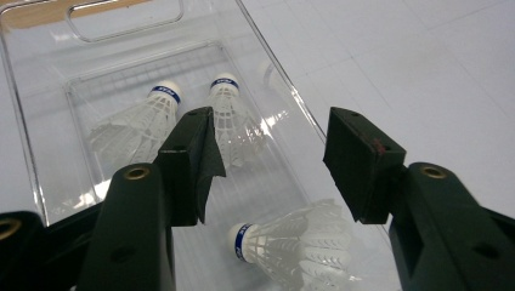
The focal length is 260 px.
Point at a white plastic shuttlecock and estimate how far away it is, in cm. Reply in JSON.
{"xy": [295, 246], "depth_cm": 13.0}
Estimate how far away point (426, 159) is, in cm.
25.1
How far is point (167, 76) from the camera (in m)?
0.25
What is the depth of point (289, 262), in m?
0.13
